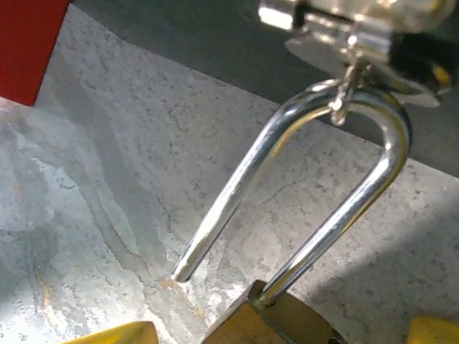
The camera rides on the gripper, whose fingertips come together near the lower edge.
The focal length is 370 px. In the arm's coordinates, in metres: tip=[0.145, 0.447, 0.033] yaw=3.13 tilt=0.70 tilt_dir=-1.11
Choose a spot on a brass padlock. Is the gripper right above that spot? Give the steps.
Brass padlock: at (271, 343)
Going straight down, the gripper lands at: (284, 337)
Gap right in the picture ≈ 0.002 m
Gap up in the picture ≈ 0.000 m
Picture right, in the arm's axes = (cos(yaw), sin(yaw)) = (cos(3.13), sin(3.13)) = (-1.000, 0.012)
Picture up, in the arm's axes = (-sin(yaw), cos(yaw)) = (-0.012, -1.000)
Move = gap right * picture right + gap up * picture up = 0.002 * (-1.000, 0.012) + 0.000 * (-0.012, -1.000) = (-0.002, 0.000) m
New position = tip + move = (0.145, 0.447) + (-0.002, 0.000) = (0.143, 0.447) m
Length of the move = sqrt((-0.002)^2 + 0.000^2) = 0.002 m
Lined up (within 0.02 m)? 0.002 < 0.02, so yes
